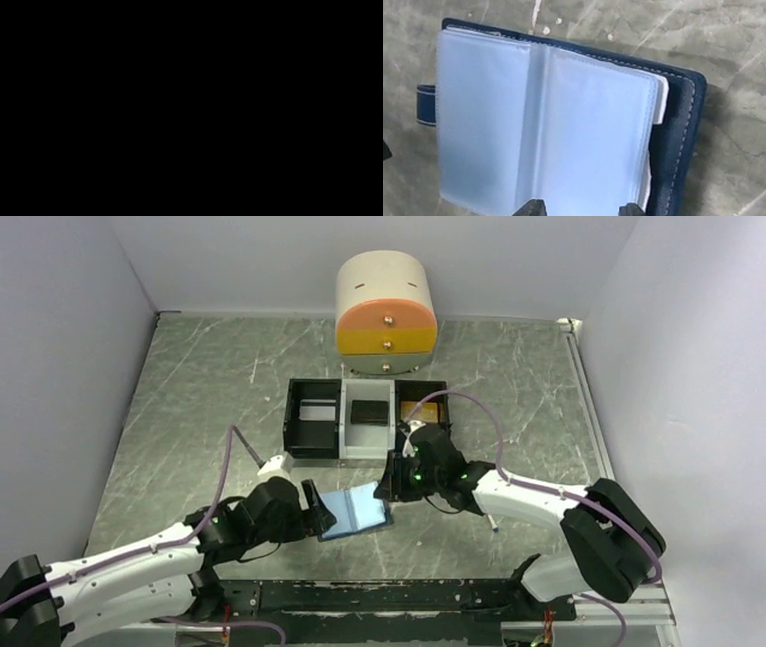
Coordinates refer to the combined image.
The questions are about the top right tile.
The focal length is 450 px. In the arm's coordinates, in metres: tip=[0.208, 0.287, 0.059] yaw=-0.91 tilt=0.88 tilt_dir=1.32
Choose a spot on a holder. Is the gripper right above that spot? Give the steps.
Holder: at (557, 154)
Going straight down, the gripper lands at: (636, 186)
Error right in the picture ~ -0.045 m
Error up in the picture ~ 0.006 m
Picture right, in the arm's axes = (cos(yaw), sin(yaw)) = (cos(-0.91), sin(-0.91)) = (0.614, -0.790)
Picture up, in the arm's axes = (-sin(yaw), cos(yaw)) = (0.790, 0.614)
Move = error right * picture right + error up * picture up = -0.045 * (0.614, -0.790) + 0.006 * (0.790, 0.614) = (-0.023, 0.039) m
New position = tip + move = (0.208, 0.287) + (-0.023, 0.039) = (0.185, 0.326) m
Distance to move = sqrt((-0.023)**2 + 0.039**2) = 0.045 m
Lined up (within 0.02 m)? 0.045 >= 0.02, so no
